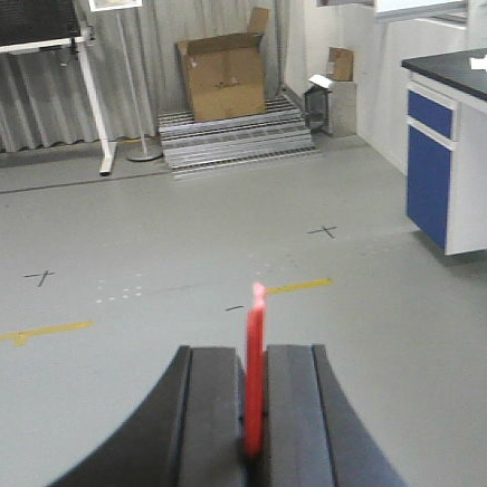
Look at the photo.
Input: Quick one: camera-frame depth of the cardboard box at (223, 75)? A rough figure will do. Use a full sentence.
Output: The distance from the camera to the cardboard box at (223, 75) is 3.45 m.
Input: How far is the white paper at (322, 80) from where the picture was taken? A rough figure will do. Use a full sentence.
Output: In this image, the depth of the white paper at (322, 80) is roughly 3.66 m.
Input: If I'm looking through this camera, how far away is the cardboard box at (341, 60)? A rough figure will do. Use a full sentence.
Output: Measured from the camera, the cardboard box at (341, 60) is 3.54 m away.
